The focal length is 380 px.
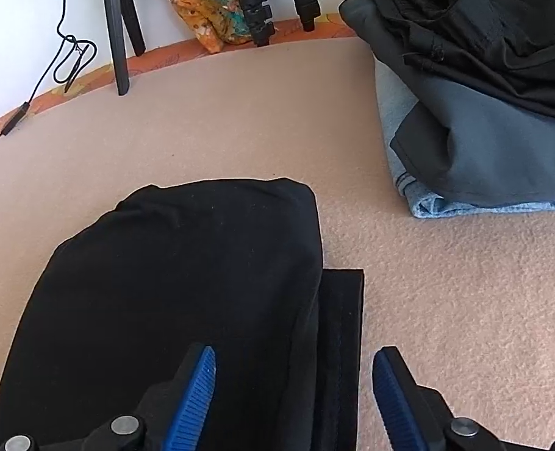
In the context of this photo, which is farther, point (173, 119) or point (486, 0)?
point (173, 119)

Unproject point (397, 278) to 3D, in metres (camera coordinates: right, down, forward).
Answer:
(0.058, 0.025, 0.175)

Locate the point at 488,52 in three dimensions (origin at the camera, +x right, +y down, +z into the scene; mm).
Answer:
(95, -81, 140)

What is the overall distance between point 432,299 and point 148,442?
0.460 ft

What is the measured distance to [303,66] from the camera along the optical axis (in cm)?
31.7

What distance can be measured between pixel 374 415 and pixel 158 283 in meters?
0.113

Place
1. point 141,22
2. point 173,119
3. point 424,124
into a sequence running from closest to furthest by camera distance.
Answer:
point 424,124 < point 173,119 < point 141,22

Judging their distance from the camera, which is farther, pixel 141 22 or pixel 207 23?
pixel 141 22

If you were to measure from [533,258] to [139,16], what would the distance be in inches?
19.18

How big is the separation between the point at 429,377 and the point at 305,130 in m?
0.182

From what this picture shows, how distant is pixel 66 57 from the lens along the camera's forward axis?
461mm

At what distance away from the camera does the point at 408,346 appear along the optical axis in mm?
153

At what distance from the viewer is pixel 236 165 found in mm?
254

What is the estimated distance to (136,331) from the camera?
157 millimetres

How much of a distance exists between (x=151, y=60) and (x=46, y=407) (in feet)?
1.385

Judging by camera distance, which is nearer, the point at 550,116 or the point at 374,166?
the point at 550,116

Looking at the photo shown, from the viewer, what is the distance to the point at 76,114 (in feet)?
1.290

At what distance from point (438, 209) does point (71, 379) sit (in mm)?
205

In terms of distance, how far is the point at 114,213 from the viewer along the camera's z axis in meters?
0.198

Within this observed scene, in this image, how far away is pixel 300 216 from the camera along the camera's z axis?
174 mm

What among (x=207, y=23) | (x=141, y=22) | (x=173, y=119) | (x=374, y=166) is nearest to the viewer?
(x=374, y=166)

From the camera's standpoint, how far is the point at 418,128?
16.7 centimetres

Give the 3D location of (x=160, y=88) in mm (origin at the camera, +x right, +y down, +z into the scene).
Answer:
(-121, -143, 360)
